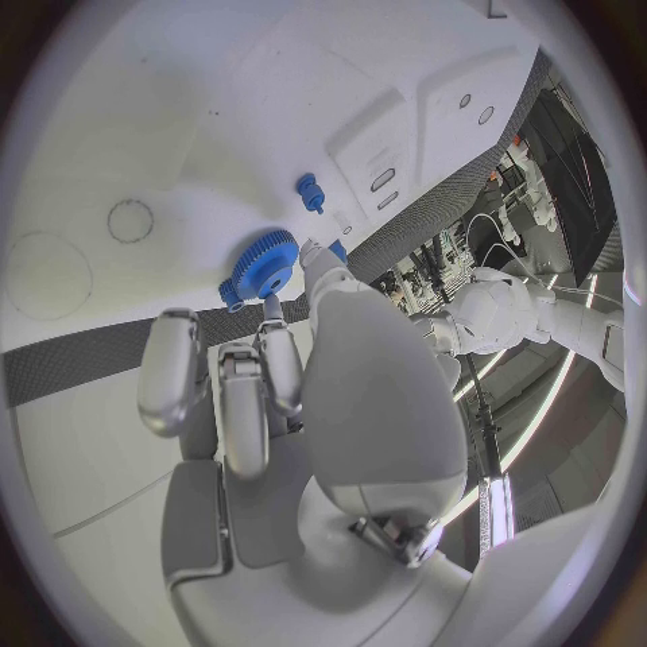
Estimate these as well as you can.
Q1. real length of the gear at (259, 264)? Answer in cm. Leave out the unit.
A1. 6.1

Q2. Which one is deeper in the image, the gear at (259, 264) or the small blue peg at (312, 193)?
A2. gear

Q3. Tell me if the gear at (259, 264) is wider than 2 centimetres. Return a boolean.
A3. True

